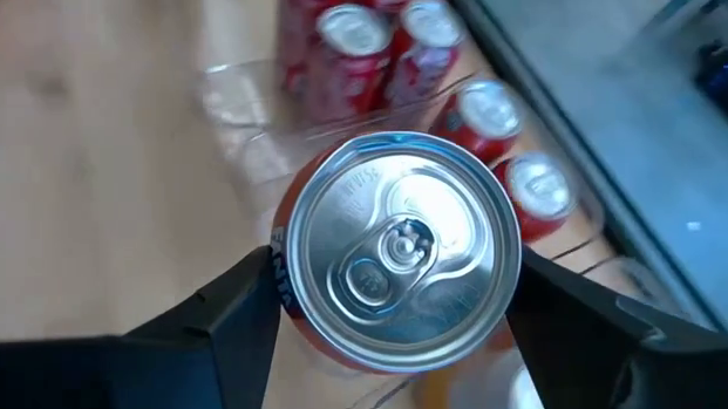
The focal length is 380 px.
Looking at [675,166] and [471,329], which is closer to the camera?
[471,329]

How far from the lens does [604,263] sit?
1.382 ft

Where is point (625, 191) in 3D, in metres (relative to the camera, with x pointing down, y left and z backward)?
(-0.058, -1.179, -1.710)

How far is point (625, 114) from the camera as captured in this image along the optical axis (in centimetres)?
195.3

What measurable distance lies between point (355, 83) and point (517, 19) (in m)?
2.148

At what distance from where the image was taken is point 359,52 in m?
0.294

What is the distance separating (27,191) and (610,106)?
2.303 metres

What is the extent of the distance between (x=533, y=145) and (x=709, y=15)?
10.405 ft

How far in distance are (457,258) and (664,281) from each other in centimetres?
44.4

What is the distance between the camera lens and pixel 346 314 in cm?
8.9

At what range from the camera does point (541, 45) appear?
2017 millimetres

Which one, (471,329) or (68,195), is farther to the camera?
(68,195)

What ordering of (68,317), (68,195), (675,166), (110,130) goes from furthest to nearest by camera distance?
(675,166)
(110,130)
(68,195)
(68,317)

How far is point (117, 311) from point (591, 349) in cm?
32.4

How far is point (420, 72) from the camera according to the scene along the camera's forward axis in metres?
0.335

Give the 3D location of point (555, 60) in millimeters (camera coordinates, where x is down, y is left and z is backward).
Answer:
(-750, -995, -1985)

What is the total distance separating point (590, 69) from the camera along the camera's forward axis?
80.04 inches

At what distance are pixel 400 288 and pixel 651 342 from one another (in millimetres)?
48

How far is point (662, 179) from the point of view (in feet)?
5.954

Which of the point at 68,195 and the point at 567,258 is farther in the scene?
the point at 567,258

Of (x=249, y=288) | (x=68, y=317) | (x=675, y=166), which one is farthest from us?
(x=675, y=166)

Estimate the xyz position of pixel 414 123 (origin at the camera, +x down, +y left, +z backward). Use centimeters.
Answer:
(-8.5, -5.3, -40.6)

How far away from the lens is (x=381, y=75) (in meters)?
0.322
